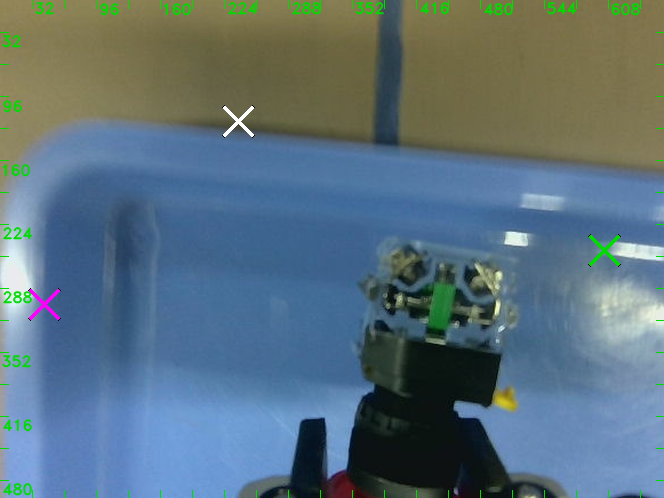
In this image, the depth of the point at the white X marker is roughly 22.4 cm.
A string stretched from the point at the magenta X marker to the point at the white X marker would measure 10.2 cm.
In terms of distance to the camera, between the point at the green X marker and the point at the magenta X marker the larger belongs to the point at the green X marker.
